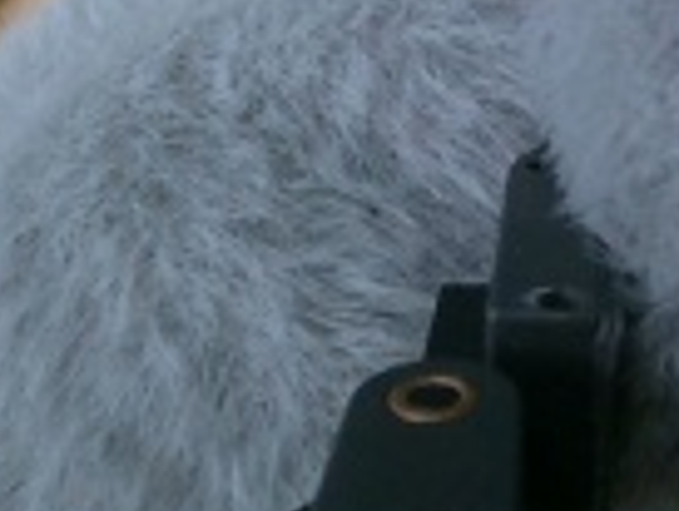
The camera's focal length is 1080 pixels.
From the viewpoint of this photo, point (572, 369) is 2.9 inches away.
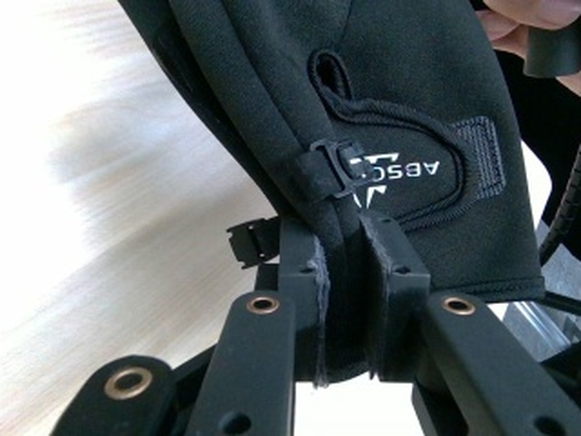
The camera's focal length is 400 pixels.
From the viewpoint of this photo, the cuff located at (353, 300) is 3.7 inches away.
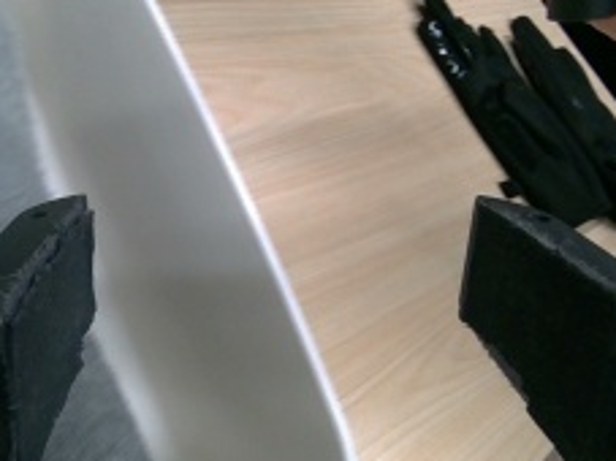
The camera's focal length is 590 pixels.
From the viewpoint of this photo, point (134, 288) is 8.6 inches away.
